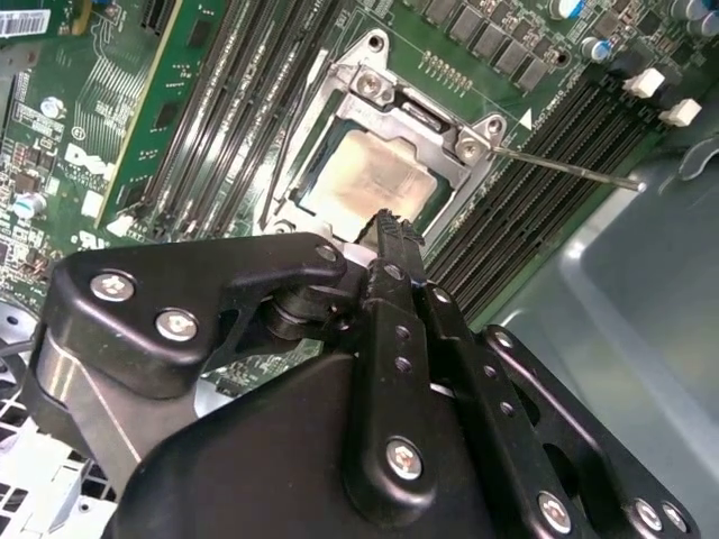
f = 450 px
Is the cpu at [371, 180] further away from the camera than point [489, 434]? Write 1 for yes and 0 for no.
1
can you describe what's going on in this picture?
a black robotic gripper is reaching down over a green circuit board inside what looks like a computer or server case. its fingertips are near a square metal-topped chip held in a silver socket frame. there are rows of long dark slots on both sides of the chip.
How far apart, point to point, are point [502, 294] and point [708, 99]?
4.4 inches
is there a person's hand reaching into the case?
no, just a gripper
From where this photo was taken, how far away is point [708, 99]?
6.7 inches
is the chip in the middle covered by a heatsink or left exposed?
left exposed
